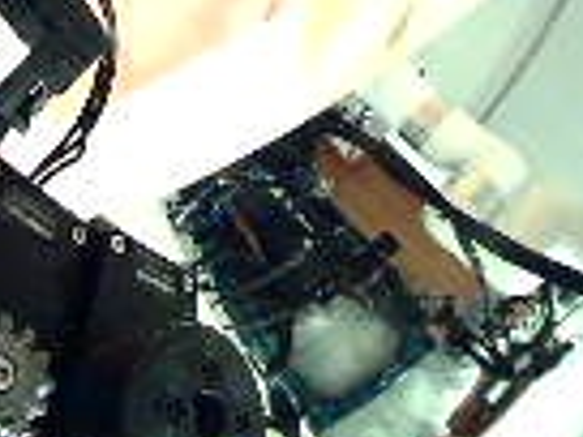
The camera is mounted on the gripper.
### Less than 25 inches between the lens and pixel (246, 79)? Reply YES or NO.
YES

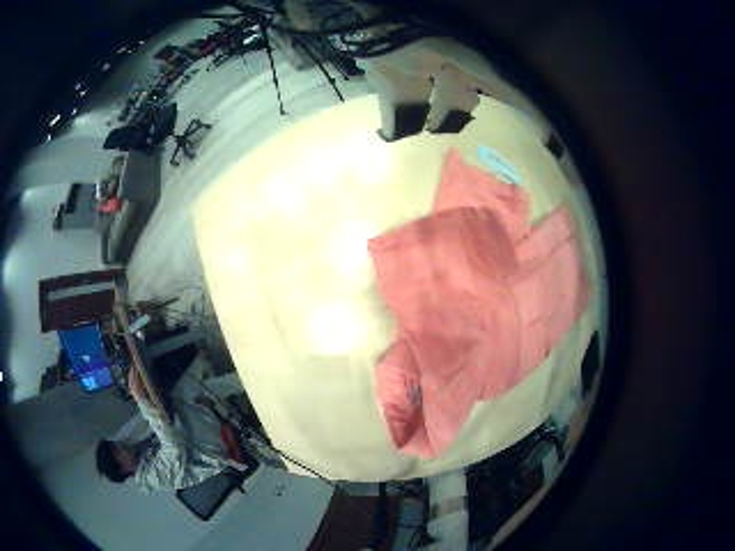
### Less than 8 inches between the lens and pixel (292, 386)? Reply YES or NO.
NO

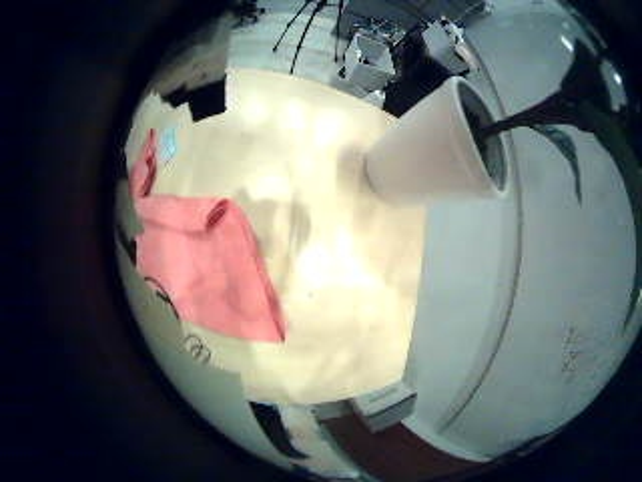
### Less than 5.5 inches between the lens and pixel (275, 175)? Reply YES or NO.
NO

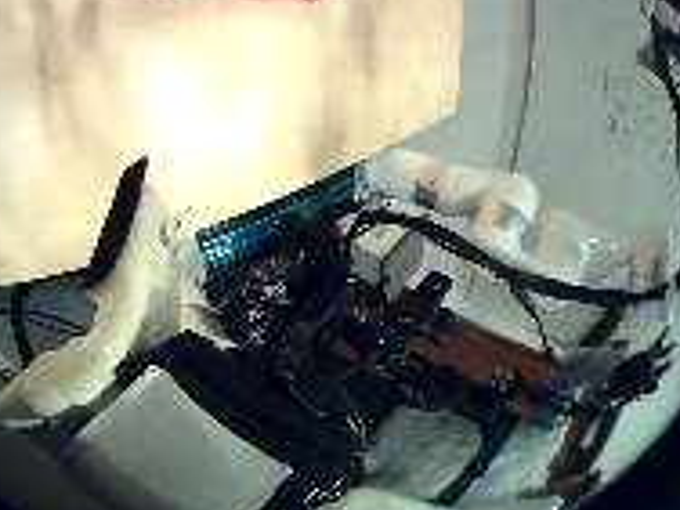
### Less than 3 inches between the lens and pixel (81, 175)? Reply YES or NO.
NO

